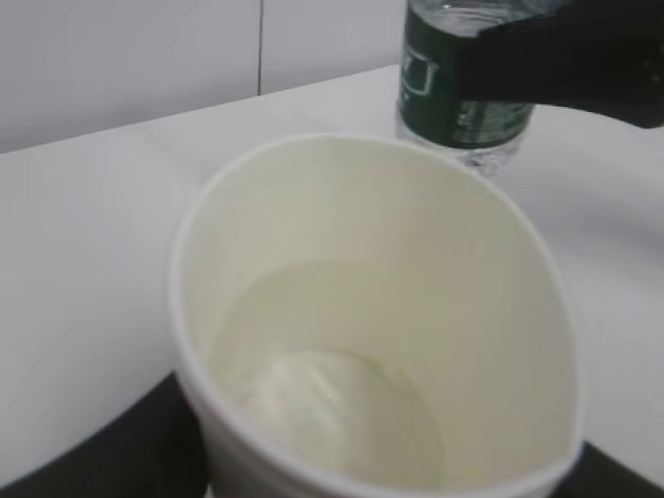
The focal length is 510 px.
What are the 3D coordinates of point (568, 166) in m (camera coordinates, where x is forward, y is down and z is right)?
(0.420, -0.054, 0.193)

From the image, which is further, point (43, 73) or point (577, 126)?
point (577, 126)

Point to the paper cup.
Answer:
(374,332)

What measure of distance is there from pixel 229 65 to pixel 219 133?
3.03 inches

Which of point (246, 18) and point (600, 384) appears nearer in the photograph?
point (600, 384)

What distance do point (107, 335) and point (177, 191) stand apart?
4.54 inches

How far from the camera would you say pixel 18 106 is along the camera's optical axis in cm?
32.0

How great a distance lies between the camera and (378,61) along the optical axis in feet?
1.85

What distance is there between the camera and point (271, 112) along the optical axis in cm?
42.0

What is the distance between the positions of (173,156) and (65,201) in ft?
0.26

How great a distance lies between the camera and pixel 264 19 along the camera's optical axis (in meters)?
0.42

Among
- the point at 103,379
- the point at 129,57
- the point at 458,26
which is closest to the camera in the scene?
the point at 458,26

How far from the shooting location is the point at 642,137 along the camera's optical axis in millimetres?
503

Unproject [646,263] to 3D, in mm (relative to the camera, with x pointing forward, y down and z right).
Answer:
(319, 19, 195)

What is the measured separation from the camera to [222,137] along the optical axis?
0.37 metres

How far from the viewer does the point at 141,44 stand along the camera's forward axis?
1.174ft

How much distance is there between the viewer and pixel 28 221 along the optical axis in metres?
0.26

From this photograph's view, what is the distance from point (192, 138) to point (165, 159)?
0.118 ft
